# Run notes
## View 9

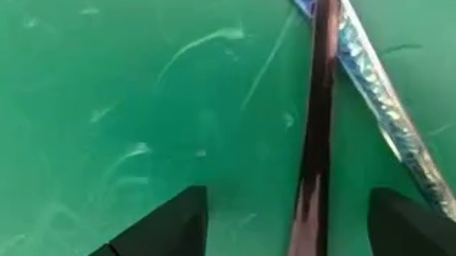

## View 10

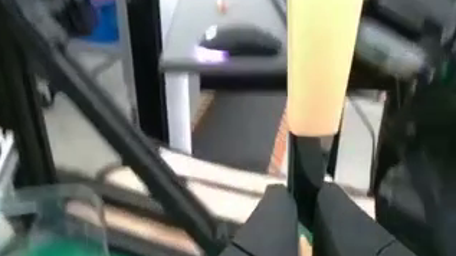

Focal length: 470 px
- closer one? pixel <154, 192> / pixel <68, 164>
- pixel <154, 192>
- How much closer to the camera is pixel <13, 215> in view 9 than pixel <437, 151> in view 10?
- 0.056 meters
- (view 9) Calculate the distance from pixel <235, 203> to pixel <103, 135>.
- approximately 0.036 meters
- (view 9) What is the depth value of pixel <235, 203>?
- approximately 0.116 meters
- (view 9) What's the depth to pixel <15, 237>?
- approximately 0.121 meters
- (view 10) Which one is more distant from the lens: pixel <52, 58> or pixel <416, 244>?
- pixel <52, 58>
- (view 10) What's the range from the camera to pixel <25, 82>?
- approximately 0.378 meters
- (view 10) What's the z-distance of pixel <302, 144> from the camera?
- approximately 0.101 meters
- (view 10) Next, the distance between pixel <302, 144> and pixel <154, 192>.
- approximately 0.276 meters
